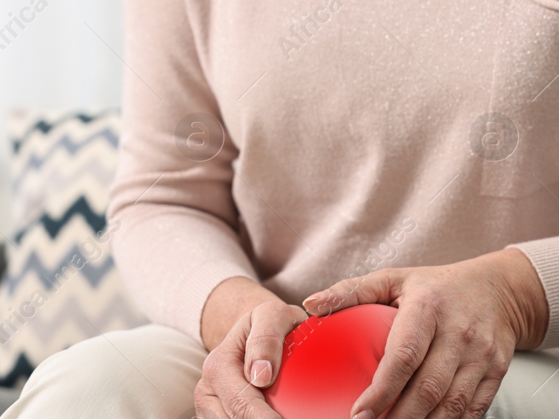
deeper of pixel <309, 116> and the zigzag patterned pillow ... The zigzag patterned pillow.
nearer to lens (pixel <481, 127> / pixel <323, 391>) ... Pixel <323, 391>.
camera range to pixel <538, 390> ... 71.9 cm.
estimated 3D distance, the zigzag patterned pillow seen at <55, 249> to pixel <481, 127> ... 65.6 cm.
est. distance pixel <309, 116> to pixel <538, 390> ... 25.4 cm.
